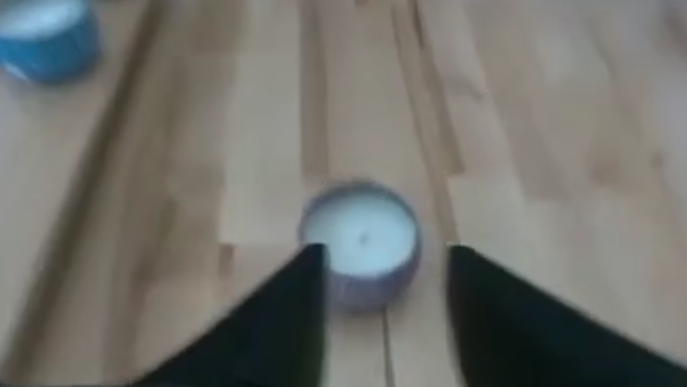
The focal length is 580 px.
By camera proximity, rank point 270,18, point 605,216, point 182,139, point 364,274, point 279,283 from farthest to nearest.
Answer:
point 270,18, point 182,139, point 605,216, point 364,274, point 279,283

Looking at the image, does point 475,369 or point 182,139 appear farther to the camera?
point 182,139

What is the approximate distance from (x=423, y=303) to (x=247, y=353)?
240mm

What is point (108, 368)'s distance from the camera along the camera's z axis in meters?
0.272

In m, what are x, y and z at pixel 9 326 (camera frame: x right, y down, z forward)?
(-0.136, 0.054, 0.236)

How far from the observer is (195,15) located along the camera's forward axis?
17.72 inches

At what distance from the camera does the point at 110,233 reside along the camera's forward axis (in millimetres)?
320

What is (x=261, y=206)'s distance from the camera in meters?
0.334

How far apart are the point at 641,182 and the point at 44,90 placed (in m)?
0.354

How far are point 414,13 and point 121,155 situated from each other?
0.247 m

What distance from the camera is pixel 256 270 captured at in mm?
307

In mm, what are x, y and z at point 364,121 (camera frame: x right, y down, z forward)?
(13, -47, 378)

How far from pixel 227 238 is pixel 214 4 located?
9.06 inches

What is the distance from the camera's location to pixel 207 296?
0.297 metres

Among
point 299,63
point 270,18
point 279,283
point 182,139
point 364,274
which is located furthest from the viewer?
point 270,18

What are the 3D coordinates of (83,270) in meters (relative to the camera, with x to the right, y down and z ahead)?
(-0.136, 0.040, 0.305)

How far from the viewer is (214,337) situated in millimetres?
70

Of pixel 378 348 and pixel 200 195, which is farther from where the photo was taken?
pixel 200 195

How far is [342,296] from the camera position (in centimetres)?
28.2

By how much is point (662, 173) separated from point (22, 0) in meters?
0.390

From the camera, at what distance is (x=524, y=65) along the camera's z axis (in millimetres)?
416

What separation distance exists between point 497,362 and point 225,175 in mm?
284
